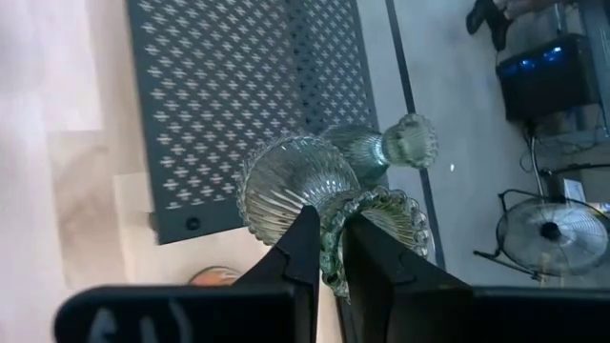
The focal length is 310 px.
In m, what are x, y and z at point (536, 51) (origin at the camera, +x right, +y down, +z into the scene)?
(1.631, -0.846, 2.180)

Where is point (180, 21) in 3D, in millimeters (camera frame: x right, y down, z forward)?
(-94, -113, 233)

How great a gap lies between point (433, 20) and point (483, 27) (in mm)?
616

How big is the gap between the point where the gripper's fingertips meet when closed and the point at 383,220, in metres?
0.017

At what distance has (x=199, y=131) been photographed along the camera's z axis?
0.756 ft

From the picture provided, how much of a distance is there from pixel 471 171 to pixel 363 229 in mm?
2189

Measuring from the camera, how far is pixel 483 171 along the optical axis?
2071mm

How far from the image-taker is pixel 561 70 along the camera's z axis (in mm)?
2092

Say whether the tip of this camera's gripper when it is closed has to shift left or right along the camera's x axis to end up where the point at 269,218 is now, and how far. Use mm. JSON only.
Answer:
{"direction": "left", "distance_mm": 28}

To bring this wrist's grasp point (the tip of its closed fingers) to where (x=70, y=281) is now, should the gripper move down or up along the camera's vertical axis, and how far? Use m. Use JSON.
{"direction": "down", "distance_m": 0.084}

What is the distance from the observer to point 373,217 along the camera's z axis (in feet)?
0.361

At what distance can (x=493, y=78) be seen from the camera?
2293 mm

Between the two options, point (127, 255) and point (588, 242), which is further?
point (588, 242)

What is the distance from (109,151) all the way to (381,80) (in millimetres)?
1585

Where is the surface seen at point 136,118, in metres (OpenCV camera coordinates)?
(-0.182, -0.057, 0.333)

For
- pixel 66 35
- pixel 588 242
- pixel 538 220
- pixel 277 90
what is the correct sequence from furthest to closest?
pixel 538 220, pixel 588 242, pixel 66 35, pixel 277 90

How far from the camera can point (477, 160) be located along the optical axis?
2050 millimetres

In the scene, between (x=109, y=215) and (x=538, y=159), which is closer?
(x=109, y=215)

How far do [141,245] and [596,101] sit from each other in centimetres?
274.6

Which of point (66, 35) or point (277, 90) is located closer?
point (277, 90)

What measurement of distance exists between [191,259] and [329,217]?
0.289m

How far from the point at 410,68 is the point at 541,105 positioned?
1143 mm

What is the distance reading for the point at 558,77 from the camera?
2.110 metres

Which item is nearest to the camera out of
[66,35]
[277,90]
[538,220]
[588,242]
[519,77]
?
[277,90]

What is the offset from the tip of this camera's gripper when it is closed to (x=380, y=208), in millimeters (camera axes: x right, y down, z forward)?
(16, -6, 0)

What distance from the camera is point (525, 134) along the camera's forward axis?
242.8 cm

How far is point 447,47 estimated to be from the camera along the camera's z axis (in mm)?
2050
